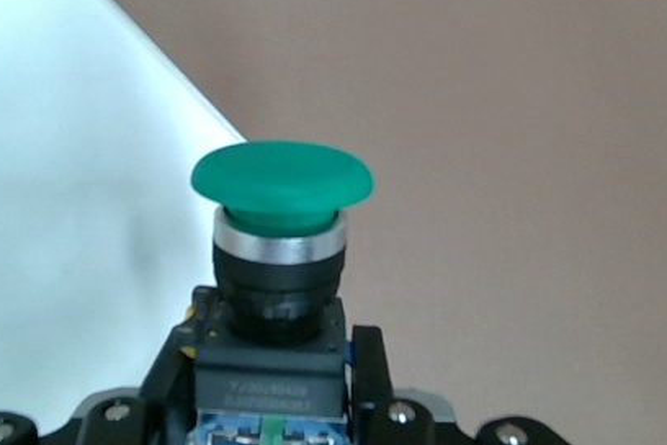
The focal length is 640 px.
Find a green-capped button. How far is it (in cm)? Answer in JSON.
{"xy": [278, 188], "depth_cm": 12.6}
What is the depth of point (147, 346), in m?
0.31
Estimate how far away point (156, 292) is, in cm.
32.0
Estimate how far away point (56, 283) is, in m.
0.32
